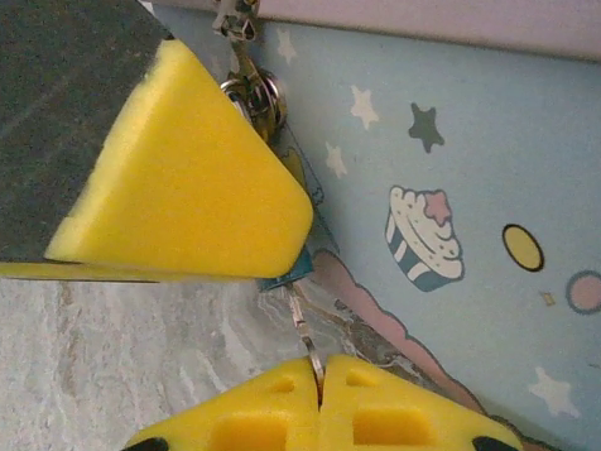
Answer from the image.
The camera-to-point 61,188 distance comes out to 6.6 centimeters.
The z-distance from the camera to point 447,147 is 6.4 centimeters.
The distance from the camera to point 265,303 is 20.9 centimeters.
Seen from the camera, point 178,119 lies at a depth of 6.9 centimeters.
